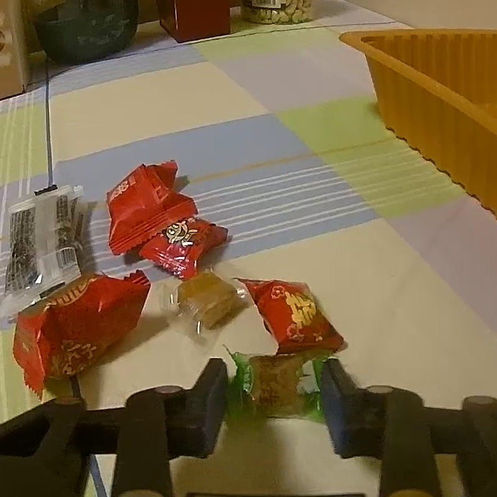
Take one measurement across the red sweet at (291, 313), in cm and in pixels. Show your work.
True size ≈ 2.2 cm
Edge pixels: (265, 327), (315, 301)
Size in the image = sqrt((315 - 265)^2 + (327 - 301)^2) = 56 px
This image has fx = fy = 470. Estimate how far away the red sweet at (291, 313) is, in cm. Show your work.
Distance = focal length * true size / size in the image = 470 * 2.2 / 56 = 18.5 cm
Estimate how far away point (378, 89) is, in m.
0.305
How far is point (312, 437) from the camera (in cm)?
15.9
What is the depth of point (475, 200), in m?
0.265
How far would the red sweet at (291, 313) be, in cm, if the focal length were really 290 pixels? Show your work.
Distance = focal length * true size / size in the image = 290 * 2.2 / 56 = 11.4 cm
